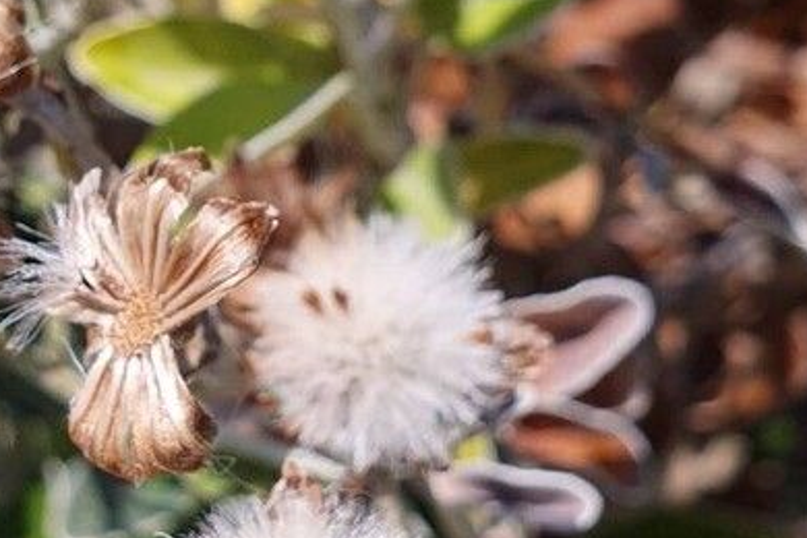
Prompt: Give an estimate of the overall length of the withered flower located at (x=137, y=301).
a. 1.9cm b. 3.0cm
Response: a

